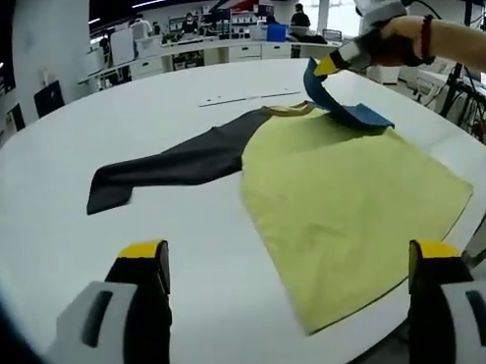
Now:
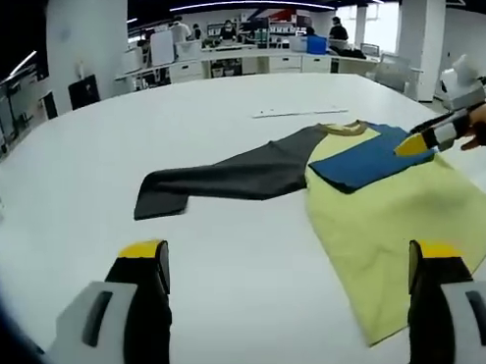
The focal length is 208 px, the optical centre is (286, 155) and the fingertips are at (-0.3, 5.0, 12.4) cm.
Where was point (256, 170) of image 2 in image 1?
[196, 156]
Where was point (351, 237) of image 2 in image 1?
[286, 216]
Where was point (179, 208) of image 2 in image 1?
[124, 199]
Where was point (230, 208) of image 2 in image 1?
[169, 195]
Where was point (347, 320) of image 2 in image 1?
[282, 307]
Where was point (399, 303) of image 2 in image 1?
[341, 288]
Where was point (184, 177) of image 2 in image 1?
[129, 169]
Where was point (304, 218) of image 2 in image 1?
[238, 199]
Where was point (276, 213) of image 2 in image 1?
[211, 197]
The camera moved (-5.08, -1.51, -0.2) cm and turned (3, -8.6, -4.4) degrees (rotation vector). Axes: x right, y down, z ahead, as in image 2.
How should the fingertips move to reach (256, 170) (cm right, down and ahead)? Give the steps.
Same point in image 1: (196, 156)
Lens distortion: too large to triangulate
Depth by eye ≈ 33.5 cm
Right of the camera = (x - centre x) · depth / focal length = (256 - 286) · 33.5 / 208 = -4.8 cm
Down from the camera = (y - centre y) · depth / focal length = (170 - 155) · 33.5 / 208 = 2.4 cm
Offset = (right, down, depth) - fingertips = (-4.8, 2.4, 33.5) - (-0.3, 5.0, 12.4) = (-4.5, -2.6, 21.1) cm
Between the fingers? no
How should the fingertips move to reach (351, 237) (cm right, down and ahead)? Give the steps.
Same point in image 1: (286, 216)
Lens distortion: too large to triangulate
Depth by eye ≈ 23.2 cm
Right of the camera ≈ 8.1 cm
Down from the camera ≈ 10.1 cm
Offset = (right, down, depth) - fingertips = (8.1, 10.1, 23.2) - (-0.3, 5.0, 12.4) = (8.4, 5.1, 10.8) cm
Between the fingers? no
